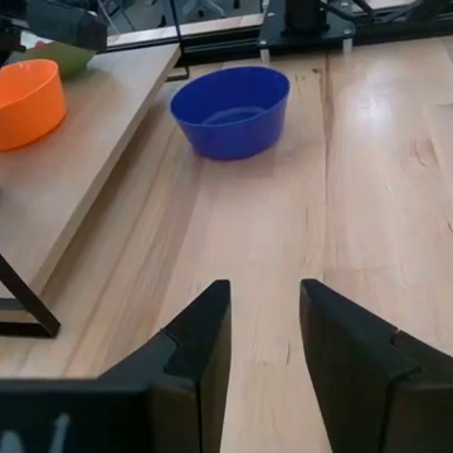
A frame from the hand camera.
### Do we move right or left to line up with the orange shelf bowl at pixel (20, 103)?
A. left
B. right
A

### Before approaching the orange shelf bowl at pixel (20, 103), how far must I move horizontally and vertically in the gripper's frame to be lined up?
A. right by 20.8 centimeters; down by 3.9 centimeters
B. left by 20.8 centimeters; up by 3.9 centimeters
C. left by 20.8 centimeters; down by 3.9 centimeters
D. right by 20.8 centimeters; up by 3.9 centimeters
B

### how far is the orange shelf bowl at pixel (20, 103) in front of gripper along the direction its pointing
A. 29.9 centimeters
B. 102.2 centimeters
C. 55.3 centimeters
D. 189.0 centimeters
A

